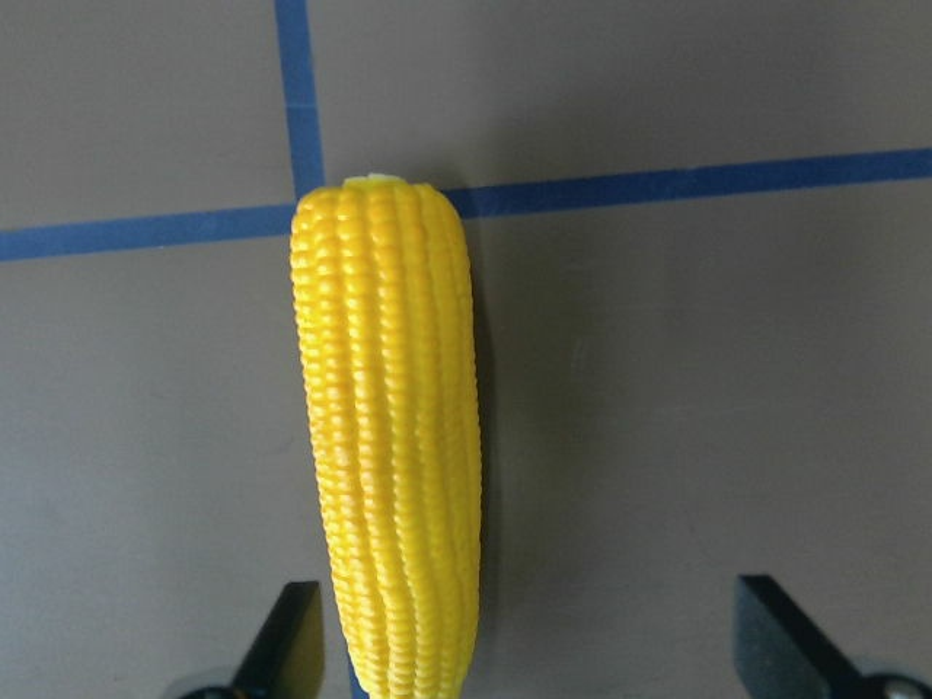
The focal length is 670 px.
How far must the end effector move forward until its tips are level with the corn located at x=388, y=437? Answer in a sentence.
Counting only the direction the gripper points, the corn located at x=388, y=437 is ahead of the jaw tips by 0.9in.
How far sideways must you move the gripper to be aligned with the corn located at x=388, y=437? Answer in a sentence.
The sideways correction needed to align the end effector with the corn located at x=388, y=437 is 1.3in left.
Measure how far the corn located at x=388, y=437 sits above or below the gripper's centerline in the wrist view. Answer in a sentence.
In the gripper frame, the vertical correction needed to align with the corn located at x=388, y=437 is 1.3in up.
